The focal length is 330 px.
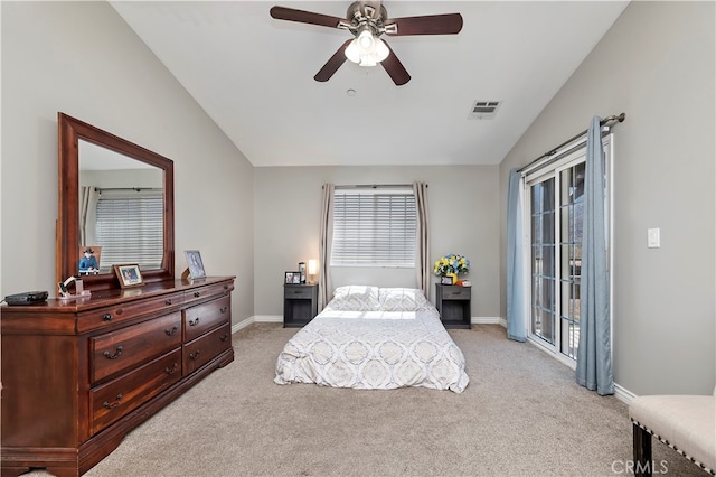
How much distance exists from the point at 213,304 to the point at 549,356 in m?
3.60

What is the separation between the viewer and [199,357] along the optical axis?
2.95 m

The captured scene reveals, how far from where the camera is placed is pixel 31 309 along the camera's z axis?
1741 millimetres

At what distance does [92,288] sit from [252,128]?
2.68 m

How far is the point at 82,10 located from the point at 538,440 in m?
4.35

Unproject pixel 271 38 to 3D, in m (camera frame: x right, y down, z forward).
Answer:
(-0.78, -1.79, 2.94)

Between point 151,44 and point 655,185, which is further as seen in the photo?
point 151,44

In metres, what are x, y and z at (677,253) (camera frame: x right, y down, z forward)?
(2.06, 0.10, 2.12)

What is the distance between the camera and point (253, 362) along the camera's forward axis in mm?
3471

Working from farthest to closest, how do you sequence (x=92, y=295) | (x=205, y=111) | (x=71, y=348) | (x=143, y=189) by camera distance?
(x=205, y=111)
(x=143, y=189)
(x=92, y=295)
(x=71, y=348)

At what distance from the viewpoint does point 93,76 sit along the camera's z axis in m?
2.57

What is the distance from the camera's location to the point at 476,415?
2346 mm

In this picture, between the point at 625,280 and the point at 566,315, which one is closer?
the point at 625,280

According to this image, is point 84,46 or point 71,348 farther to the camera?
point 84,46

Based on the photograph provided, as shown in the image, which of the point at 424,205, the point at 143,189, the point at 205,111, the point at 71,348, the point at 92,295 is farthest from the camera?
the point at 424,205

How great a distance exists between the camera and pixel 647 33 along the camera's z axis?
93.0 inches

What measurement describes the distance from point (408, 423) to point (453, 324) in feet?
9.27

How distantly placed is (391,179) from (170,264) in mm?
3312

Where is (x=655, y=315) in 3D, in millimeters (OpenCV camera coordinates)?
(2077, 536, 2301)

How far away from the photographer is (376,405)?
8.23ft

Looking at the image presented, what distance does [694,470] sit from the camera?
175 centimetres

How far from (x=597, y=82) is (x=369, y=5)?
86.0 inches

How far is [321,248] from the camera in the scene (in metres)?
5.14
